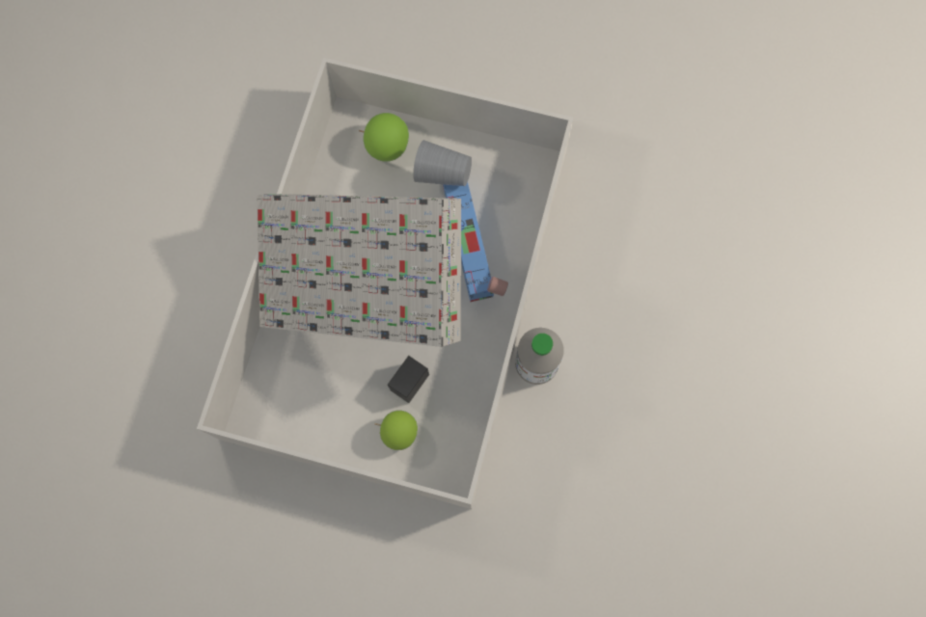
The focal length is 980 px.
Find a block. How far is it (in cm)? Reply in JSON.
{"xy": [408, 379], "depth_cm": 145.5}
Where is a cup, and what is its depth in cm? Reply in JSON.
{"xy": [441, 165], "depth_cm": 149.0}
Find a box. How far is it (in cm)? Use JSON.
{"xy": [471, 246], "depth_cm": 151.4}
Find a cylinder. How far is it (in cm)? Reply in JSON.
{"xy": [498, 286], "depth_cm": 147.4}
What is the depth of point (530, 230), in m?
1.568
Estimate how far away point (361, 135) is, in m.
1.615
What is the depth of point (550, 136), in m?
1.559
